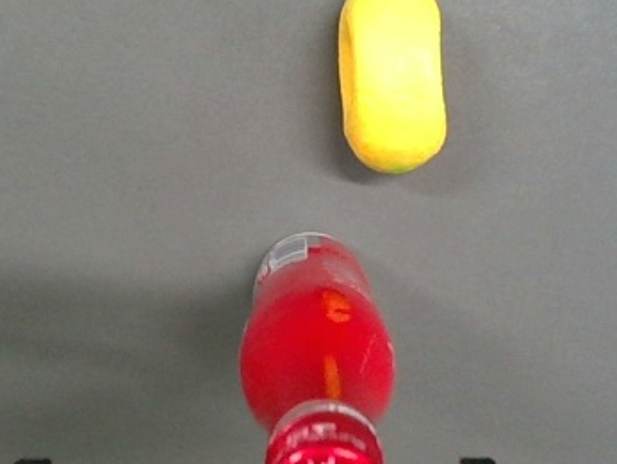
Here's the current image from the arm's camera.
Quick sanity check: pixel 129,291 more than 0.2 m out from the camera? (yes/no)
Yes.

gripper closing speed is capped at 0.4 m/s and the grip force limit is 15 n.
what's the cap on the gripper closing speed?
the closing speed is capped at 0.4 m/s.

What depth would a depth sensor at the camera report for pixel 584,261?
0.338 m.

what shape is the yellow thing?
it's an oblong with rounded ends.

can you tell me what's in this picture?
a red bottle and a yellow object sit on a plain grey surface, seen from above.

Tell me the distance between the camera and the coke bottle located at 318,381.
0.190 m.

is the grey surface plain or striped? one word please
plain

